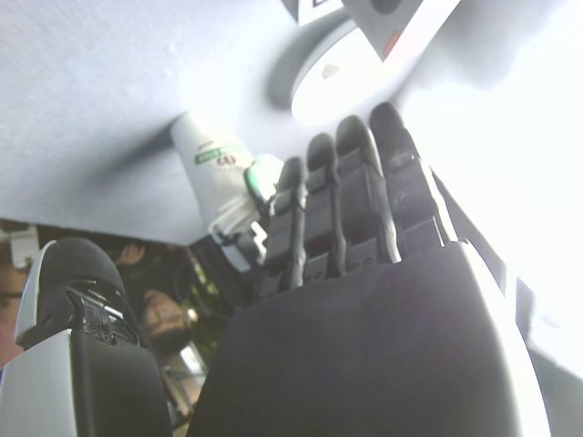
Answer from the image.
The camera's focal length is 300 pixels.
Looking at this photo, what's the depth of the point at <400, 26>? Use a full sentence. The image puts the point at <400, 26> at a depth of 0.213 meters.
